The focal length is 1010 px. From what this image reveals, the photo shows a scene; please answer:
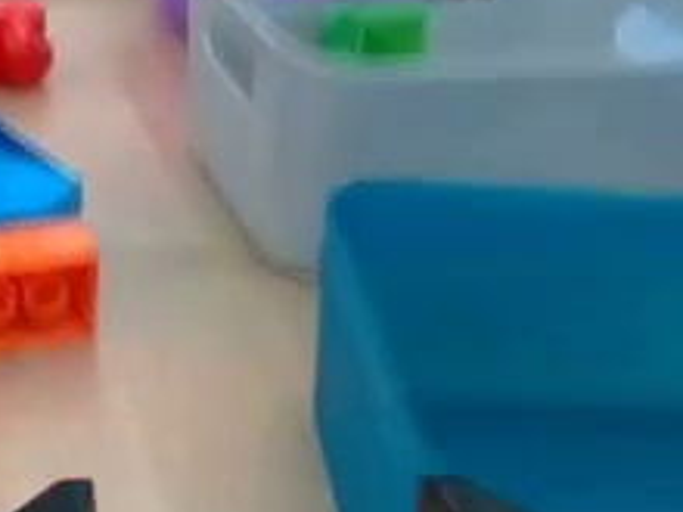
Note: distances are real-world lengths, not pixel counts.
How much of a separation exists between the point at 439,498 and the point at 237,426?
0.191 meters

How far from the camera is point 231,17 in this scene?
35.3 centimetres

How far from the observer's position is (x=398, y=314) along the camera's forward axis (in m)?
0.299

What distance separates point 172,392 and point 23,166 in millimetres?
97

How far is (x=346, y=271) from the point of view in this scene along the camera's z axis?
23.7cm

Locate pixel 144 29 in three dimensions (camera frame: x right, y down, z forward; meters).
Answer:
(-0.108, -0.122, 0.545)

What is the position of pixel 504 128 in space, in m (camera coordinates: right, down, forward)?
(0.050, -0.040, 0.344)

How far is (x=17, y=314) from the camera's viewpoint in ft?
0.960

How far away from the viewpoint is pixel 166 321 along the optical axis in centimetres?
32.2

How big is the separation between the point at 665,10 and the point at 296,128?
18.9 cm

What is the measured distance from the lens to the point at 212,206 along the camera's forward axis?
392mm

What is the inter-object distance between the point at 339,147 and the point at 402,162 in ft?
0.075

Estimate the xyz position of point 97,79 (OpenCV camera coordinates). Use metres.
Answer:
(-0.118, -0.085, 0.479)

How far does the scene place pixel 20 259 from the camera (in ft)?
0.920

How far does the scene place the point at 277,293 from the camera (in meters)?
0.348

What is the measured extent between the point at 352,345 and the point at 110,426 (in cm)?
8.5

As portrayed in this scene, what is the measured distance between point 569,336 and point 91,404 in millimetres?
143

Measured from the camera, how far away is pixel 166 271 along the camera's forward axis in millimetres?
347
